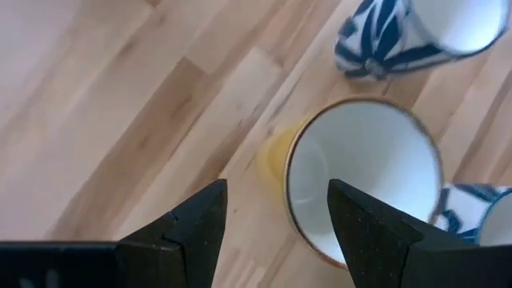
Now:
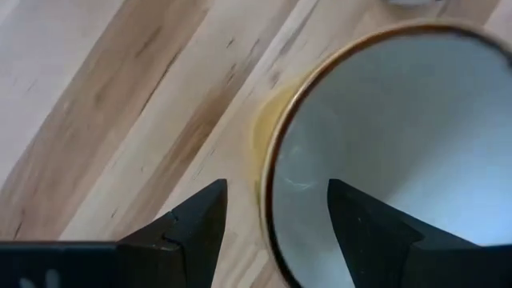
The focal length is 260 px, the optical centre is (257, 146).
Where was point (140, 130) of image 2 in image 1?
[170, 169]
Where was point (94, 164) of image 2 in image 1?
[134, 194]
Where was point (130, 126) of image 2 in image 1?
[163, 166]
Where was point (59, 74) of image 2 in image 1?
[115, 128]
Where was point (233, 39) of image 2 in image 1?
[240, 104]
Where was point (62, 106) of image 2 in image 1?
[115, 150]
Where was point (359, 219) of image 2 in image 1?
on the gripper
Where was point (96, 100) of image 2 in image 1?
[140, 146]
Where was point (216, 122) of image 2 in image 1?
[226, 164]
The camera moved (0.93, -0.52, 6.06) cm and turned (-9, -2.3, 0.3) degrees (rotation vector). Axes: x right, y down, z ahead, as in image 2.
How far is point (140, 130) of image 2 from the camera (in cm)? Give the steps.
In image 1: (170, 169)
Lens distortion: small
With the camera's turn undone = (170, 169) rotated by (9, 2.3, -0.3) degrees = (182, 128)
Shift in x = 182 - 140 = 42 px
Pixels from centre = 182 - 257 = -75 px
Depth = (focal length * move right - pixels from centre * move ahead) / shift = (260 * 0.93 - (-75) * 6.06) / 42 = (241.8 - (-454.5)) / 42 = 696.3 / 42 = 16.6 cm
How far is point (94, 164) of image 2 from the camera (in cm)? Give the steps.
In image 1: (134, 194)
Lens distortion: small
With the camera's turn undone = (134, 194) rotated by (9, 2.3, -0.3) degrees = (149, 153)
Shift in x = 149 - 94 = 55 px
Pixels from centre = 149 - 257 = -108 px
Depth = (focal length * move right - pixels from centre * move ahead) / shift = (260 * 0.93 - (-108) * 6.06) / 55 = (241.8 - (-654.48)) / 55 = 896.28 / 55 = 16.3 cm
